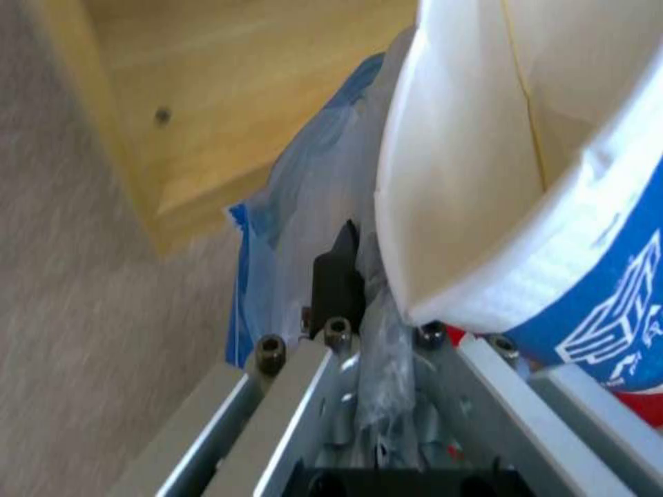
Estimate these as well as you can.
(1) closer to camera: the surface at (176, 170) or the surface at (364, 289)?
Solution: surface at (364, 289)
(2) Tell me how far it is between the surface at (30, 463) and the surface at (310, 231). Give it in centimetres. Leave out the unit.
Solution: 34.3
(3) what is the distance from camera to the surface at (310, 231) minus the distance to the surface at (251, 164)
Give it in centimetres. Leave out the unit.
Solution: -18.9
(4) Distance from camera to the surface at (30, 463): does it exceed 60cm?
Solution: No.
